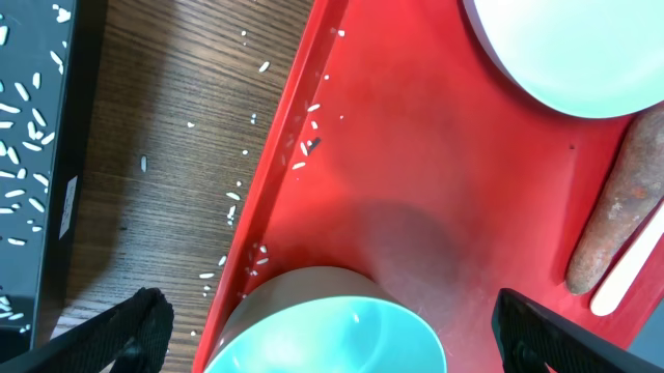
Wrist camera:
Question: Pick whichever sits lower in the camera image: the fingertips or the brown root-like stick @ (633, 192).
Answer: The fingertips.

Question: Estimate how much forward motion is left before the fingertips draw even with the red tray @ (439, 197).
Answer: About 9.4 centimeters.

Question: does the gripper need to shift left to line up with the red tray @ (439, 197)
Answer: no

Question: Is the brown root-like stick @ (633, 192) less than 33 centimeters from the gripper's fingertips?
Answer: yes

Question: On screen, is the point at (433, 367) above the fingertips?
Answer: No.

